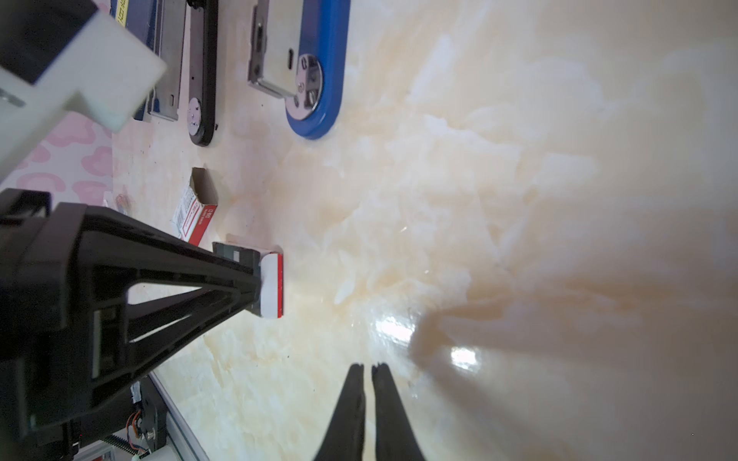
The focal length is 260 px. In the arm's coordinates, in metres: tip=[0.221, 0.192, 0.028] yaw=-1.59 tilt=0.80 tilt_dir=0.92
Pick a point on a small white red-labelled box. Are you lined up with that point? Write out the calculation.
Small white red-labelled box: pixel (198, 202)
Where the gripper would land if it went straight down: (396, 354)
Gap right in the picture ≈ -0.182 m
Gap up in the picture ≈ 0.069 m
Picture right, in the arm's axes = (cos(yaw), sin(yaw)) = (cos(-1.59), sin(-1.59)) = (-0.019, -1.000)
Picture up, in the arm's axes = (-sin(yaw), cos(yaw)) = (1.000, -0.019)
Move = gap right · picture right + gap up · picture up = -0.182 · (-0.019, -1.000) + 0.069 · (1.000, -0.019) = (0.072, 0.181) m
New position = tip + move = (0.221, 0.192) + (0.072, 0.181) = (0.293, 0.373) m
Length of the move = √(0.072² + 0.181²) = 0.195 m
Lined up (within 0.02 m)? 0.195 ≥ 0.02, so no
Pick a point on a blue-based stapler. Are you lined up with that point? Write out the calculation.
Blue-based stapler: pixel (298, 29)
Where the gripper would land if it went straight down: (396, 354)
Gap right in the picture ≈ -0.039 m
Gap up in the picture ≈ 0.133 m
Picture right, in the arm's axes = (cos(yaw), sin(yaw)) = (cos(-1.59), sin(-1.59)) = (-0.019, -1.000)
Picture up, in the arm's axes = (-sin(yaw), cos(yaw)) = (1.000, -0.019)
Move = gap right · picture right + gap up · picture up = -0.039 · (-0.019, -1.000) + 0.133 · (1.000, -0.019) = (0.134, 0.036) m
New position = tip + move = (0.221, 0.192) + (0.134, 0.036) = (0.355, 0.228) m
Length of the move = √(0.134² + 0.036²) = 0.139 m
Lined up (within 0.02 m)? 0.139 ≥ 0.02, so no
